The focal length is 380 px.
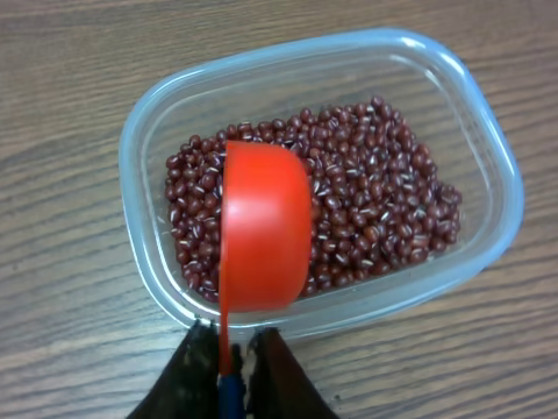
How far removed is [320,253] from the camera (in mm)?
176

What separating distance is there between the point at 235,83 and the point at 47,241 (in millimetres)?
138

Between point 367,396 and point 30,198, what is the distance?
0.217 m

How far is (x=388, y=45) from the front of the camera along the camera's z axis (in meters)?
0.176

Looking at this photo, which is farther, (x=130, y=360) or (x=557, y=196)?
(x=557, y=196)

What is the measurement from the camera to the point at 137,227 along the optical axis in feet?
0.452

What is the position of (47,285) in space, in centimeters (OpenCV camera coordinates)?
(-12.7, 4.2, 19.5)

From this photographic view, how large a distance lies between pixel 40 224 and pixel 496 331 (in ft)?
0.865

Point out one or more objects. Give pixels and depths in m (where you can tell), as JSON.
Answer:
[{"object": "red scoop", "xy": [266, 227]}, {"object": "beans", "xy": [374, 198], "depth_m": 0.185}]

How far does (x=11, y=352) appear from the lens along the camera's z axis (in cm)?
18.4

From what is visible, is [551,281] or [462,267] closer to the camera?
[462,267]

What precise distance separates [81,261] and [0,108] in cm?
11.4

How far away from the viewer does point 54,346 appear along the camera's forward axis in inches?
7.38

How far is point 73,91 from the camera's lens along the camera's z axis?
22.9cm

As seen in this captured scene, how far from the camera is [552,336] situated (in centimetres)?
22.3

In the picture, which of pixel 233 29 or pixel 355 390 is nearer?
pixel 355 390

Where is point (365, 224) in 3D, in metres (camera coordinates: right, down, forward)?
(0.040, 0.007, 0.179)

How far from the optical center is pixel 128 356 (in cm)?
19.1
